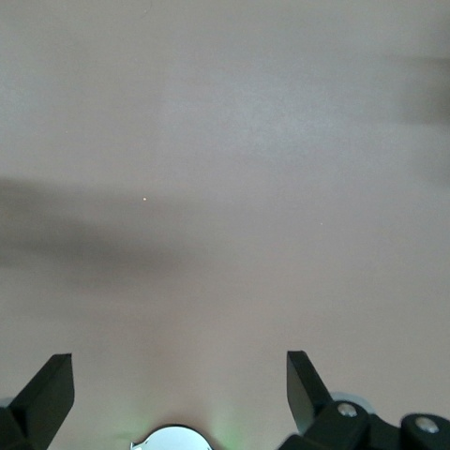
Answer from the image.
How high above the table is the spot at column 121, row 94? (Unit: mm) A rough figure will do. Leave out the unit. 0
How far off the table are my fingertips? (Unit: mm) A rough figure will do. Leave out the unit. 479
